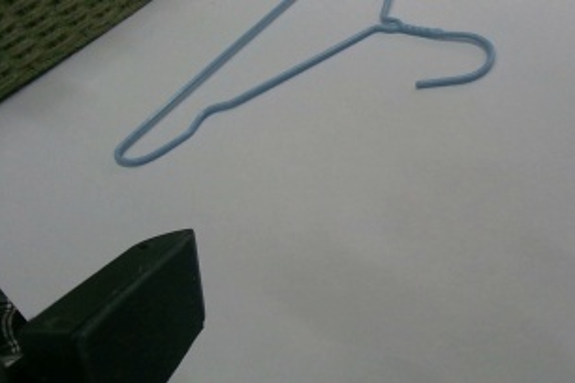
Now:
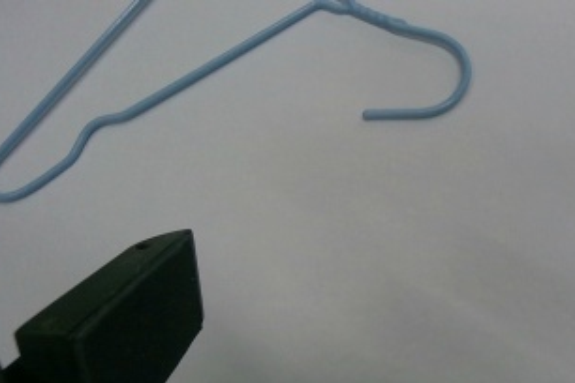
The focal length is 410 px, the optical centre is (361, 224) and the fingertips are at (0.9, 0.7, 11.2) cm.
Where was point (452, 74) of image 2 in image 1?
[480, 57]
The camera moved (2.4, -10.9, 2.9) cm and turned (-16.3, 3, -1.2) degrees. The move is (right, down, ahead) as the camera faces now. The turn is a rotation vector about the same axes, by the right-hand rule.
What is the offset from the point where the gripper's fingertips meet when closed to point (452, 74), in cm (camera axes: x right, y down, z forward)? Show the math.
Same point in image 1: (480, 57)
Lens distortion: small
With the camera's turn undone = (480, 57) rotated by (16.3, -3, 1.2) degrees = (481, -94)
Parallax in y = -94 - 74 = -168 px
Pixels from centre = -94 - 224 = -318 px
Depth = (focal length * move down - pixels from centre * move ahead) / parallax = (410 * (-10.9) - (-318) * 2.9) / (-168) = (-4469 - (-922.2)) / (-168) = -3546.8 / (-168) = 21.1 cm
Right of the camera = (x - centre x) * depth / focal length = (452 - 361) * 21.1 / 410 = 4.7 cm
Down from the camera = (y - centre y) * depth / focal length = (74 - 224) * 21.1 / 410 = -7.7 cm
From the fingertips = (right, down, depth) - fingertips = (4.7, -7.7, 21.1) - (0.9, 0.7, 11.2) = (3.8, -8.4, 9.9) cm
Would the fingertips close on that exact spot? no
